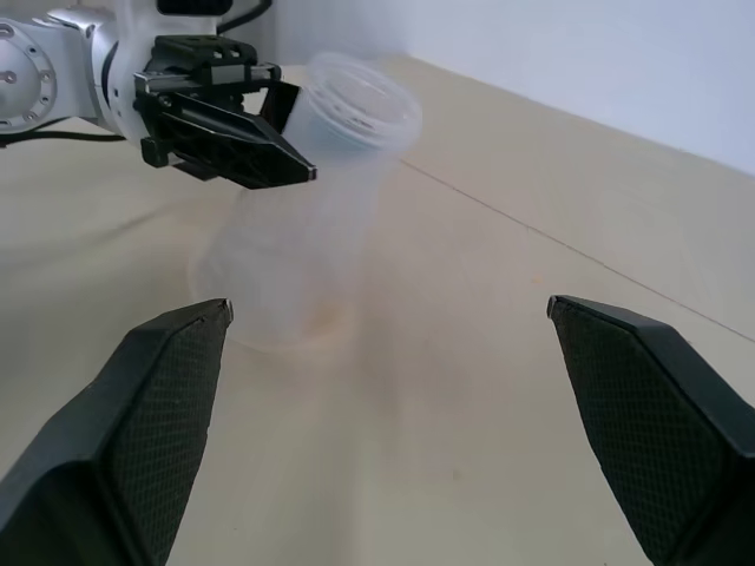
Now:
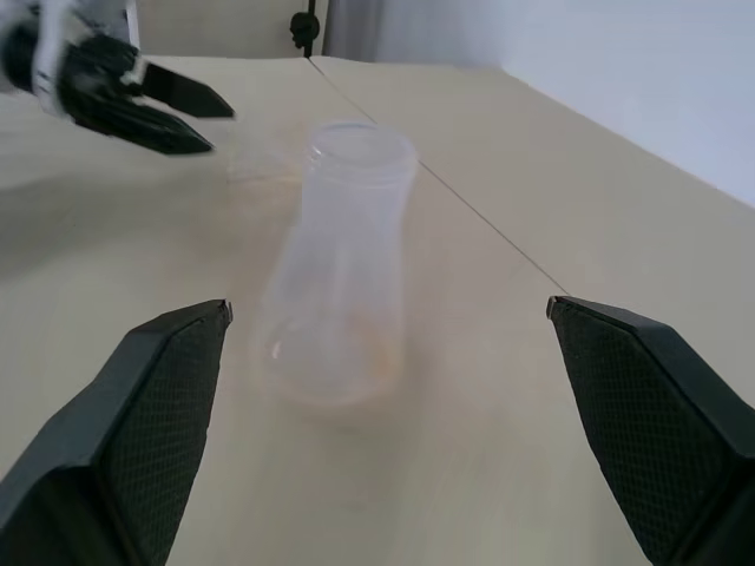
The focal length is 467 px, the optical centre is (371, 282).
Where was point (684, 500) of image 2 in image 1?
on the gripper
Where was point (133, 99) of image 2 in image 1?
moved
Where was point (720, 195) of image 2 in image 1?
[623, 140]
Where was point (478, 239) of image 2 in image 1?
[430, 217]
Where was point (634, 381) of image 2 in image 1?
on the gripper
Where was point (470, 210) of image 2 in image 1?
[413, 191]
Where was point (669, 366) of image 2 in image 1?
on the gripper
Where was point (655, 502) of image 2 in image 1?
on the gripper
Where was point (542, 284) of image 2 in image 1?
[502, 246]
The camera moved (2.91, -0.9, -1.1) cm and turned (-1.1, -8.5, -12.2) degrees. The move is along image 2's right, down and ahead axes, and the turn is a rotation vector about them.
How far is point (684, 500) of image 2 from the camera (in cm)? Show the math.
Match in image 1: it moves with the camera, so can't triangulate
Depth ≈ 6.2 cm
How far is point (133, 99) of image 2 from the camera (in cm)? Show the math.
Match in image 1: it moved, so can't triangulate
Depth ≈ 30.9 cm
